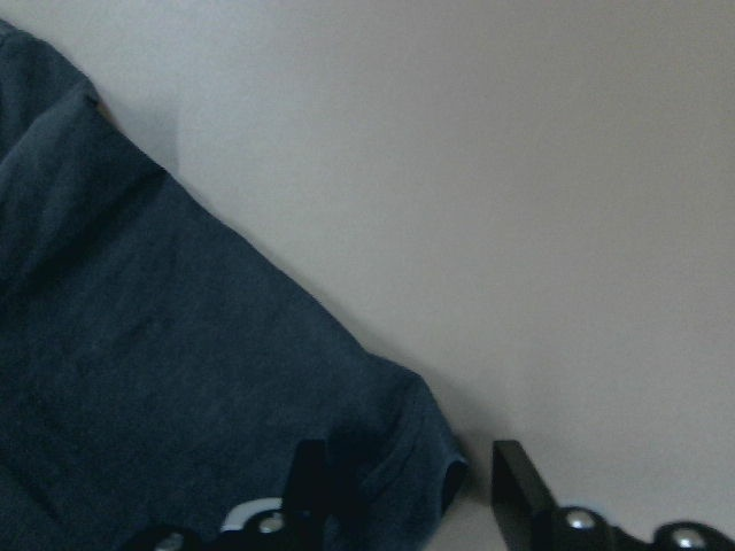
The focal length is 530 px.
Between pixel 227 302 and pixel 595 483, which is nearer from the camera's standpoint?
pixel 595 483

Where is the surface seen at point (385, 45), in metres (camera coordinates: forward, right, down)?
(0.198, 0.006, -0.085)

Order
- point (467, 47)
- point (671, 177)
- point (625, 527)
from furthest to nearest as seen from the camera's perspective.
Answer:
point (467, 47) → point (671, 177) → point (625, 527)

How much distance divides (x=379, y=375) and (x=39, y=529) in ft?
0.382

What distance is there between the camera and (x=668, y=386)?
15.3 centimetres

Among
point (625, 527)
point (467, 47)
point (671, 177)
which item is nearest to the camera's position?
point (625, 527)

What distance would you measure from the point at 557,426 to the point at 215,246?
127 mm

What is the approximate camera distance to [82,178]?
0.628 ft

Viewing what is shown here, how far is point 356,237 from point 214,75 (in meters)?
0.089

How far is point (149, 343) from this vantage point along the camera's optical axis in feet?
0.595

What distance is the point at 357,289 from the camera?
17.1 cm

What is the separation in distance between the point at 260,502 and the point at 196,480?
6.1 cm

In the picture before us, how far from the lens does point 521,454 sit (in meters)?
0.132

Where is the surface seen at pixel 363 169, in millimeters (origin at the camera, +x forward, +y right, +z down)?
(182, -2, -36)

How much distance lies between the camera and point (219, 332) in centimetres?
18.1

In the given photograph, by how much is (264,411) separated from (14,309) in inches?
3.83

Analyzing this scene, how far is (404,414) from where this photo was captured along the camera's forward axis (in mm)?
163

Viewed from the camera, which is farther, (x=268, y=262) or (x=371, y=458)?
(x=268, y=262)

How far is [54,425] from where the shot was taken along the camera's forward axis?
17.6 cm

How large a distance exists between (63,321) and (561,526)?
0.169m

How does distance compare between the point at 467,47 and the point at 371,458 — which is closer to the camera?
the point at 371,458

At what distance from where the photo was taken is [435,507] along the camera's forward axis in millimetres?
152

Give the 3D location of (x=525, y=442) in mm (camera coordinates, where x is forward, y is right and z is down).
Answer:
(157, 46, 50)
